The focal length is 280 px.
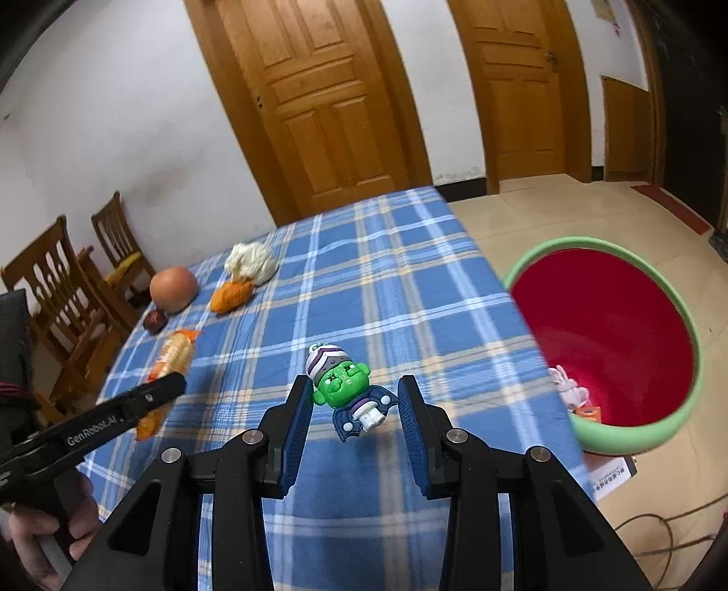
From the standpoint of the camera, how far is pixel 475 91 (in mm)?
1103

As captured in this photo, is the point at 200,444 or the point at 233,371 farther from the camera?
the point at 233,371

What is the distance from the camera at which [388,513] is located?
0.408 ft

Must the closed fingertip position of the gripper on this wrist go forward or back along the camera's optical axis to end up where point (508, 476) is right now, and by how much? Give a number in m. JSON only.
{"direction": "back", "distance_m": 0.067}

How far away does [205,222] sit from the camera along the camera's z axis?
1.54 meters

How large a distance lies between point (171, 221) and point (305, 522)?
6.397 feet

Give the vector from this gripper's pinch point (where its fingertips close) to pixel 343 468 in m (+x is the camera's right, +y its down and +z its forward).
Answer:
(-0.010, 0.059, 0.022)

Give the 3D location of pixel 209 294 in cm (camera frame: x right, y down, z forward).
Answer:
(-21.3, -2.4, 36.5)

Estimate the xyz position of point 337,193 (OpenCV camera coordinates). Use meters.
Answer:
(-0.135, -0.770, 1.732)

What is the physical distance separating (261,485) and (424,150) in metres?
1.65

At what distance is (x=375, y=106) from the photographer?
4.400 ft

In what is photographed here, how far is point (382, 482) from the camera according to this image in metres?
0.14

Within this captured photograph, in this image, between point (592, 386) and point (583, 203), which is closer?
point (592, 386)

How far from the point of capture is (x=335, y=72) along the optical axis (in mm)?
1183

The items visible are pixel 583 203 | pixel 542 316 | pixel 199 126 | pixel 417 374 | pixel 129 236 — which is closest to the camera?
pixel 417 374

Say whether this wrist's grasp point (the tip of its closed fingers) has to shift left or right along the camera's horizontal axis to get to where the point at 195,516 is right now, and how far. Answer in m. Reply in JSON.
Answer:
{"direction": "left", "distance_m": 0.049}

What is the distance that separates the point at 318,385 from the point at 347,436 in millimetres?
28

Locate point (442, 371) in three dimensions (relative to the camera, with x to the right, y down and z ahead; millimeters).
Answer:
(57, 41, 181)

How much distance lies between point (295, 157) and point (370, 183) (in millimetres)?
511

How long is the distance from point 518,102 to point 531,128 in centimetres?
22.4

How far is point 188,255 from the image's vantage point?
1680 mm

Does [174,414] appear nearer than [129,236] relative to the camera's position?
Yes

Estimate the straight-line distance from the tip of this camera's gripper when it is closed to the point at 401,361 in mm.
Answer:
74

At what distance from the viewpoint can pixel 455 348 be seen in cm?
19.1

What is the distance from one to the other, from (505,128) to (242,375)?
6.715 feet

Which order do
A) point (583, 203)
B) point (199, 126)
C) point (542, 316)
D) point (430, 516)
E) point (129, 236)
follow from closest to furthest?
1. point (430, 516)
2. point (542, 316)
3. point (199, 126)
4. point (583, 203)
5. point (129, 236)

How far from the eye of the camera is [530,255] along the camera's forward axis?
25.8 centimetres
